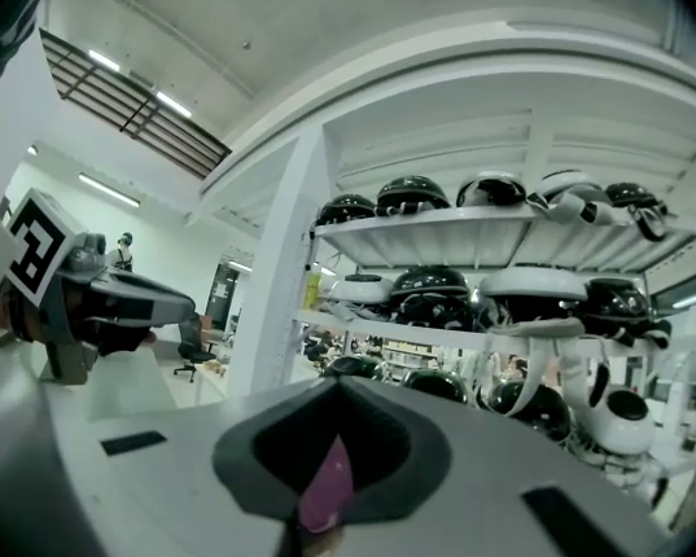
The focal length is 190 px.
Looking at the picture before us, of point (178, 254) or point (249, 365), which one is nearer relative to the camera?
point (249, 365)

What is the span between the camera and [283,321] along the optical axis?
880 mm

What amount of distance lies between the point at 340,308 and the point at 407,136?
4.885 ft

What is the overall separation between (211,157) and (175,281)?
244.5cm

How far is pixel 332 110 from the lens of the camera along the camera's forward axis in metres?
1.11

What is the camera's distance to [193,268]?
336.3 cm

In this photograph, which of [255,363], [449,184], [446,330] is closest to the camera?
[446,330]

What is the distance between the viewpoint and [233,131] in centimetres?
362.4

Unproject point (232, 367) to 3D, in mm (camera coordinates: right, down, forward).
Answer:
(-566, 440, 826)

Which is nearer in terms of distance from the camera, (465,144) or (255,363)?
(255,363)

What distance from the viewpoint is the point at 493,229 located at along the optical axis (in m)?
0.66

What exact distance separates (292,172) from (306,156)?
5.37 inches

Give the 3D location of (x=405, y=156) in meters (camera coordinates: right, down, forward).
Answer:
(0.509, -1.079, 1.532)

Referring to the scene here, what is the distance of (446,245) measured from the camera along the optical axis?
886mm

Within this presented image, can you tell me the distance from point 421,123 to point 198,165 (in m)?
3.33

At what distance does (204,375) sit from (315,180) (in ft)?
5.80

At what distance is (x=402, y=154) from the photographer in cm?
152.2

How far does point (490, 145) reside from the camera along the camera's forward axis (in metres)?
1.19

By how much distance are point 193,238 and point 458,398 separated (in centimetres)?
469.1

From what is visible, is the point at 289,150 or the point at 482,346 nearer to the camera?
the point at 482,346

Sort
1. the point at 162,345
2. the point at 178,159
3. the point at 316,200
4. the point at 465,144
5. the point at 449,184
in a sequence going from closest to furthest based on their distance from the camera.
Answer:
the point at 316,200, the point at 465,144, the point at 449,184, the point at 178,159, the point at 162,345

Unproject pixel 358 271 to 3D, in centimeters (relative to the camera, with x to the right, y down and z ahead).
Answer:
(7.8, -5.3, 145.4)

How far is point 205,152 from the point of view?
246.9 cm
